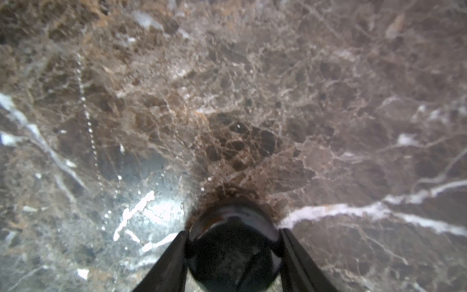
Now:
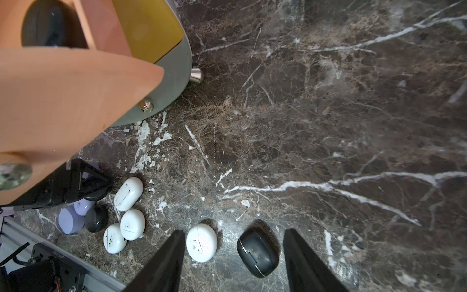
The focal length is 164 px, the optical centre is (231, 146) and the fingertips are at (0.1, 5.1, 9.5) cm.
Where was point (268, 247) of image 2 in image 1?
out of view
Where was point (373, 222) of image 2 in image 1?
[451, 263]
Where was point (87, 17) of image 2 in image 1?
out of view
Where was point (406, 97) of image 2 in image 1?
out of view
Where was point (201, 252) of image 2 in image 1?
out of view
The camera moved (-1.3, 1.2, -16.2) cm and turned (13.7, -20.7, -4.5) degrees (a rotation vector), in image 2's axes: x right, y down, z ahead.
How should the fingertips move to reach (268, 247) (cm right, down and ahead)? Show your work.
Match in image 1: out of view, so can't triangulate
Depth ≈ 21.2 cm
Right of the camera ≈ 4.8 cm
Down from the camera ≈ 12.2 cm
From the fingertips = (right, down, depth) − fingertips = (4.8, 12.2, 21.2) − (0.1, 5.1, 9.5) = (4.7, 7.1, 11.7) cm
Is that point where the fingertips would close? no
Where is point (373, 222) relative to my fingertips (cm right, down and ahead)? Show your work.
Match in image 1: (451, 263)
Lens distortion: small
Without the rotation = (451, 263) rotated by (-13.7, 20.7, 4.5) degrees = (1143, 740)
Parallax in x = 1143 − 373 = 770 px
Pixels from centre = 1143 − 231 = 912 px
Depth = (focal length × move right − pixels from centre × move ahead) ÷ parallax = (164 × (-1.3) − 912 × (-16.2)) ÷ 770 = (-213.2 − (-14774.4)) ÷ 770 = 14561.2 ÷ 770 = 18.9 cm
Right of the camera ≈ 16.4 cm
Down from the camera ≈ 8.2 cm
From the fingertips = (right, down, depth) − fingertips = (16.4, 8.2, 18.9) − (0.1, 5.1, 9.5) = (16.3, 3.1, 9.4) cm
Is that point where the fingertips would close? no
